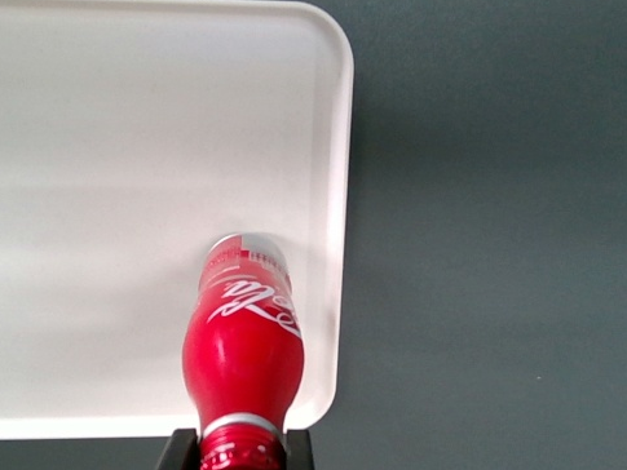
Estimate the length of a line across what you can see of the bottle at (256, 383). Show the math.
Physical size ≈ 4.3 cm
Opposite edges: (185, 383), (300, 383)
Size in the image = 300 - 185 = 115 px
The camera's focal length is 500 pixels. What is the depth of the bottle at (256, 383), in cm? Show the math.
Distance = focal length · physical size / size in the image = 500 · 4.3 / 115 = 18.7 cm
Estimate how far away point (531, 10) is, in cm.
29.2
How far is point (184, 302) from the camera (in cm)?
32.2
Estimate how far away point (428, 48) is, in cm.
29.3
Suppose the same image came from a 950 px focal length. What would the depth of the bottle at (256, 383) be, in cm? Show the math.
Distance = focal length · physical size / size in the image = 950 · 4.3 / 115 = 35.5 cm
